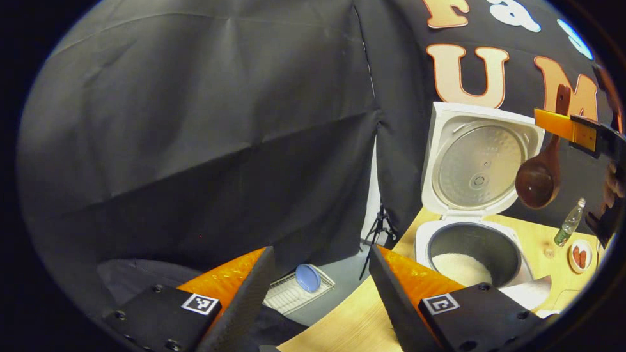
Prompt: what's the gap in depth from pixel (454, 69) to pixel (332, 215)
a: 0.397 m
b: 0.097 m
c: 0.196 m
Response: a

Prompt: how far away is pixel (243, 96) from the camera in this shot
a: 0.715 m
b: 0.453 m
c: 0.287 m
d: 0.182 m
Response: b

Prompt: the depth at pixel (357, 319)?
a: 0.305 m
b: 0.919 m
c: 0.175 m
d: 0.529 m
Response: a

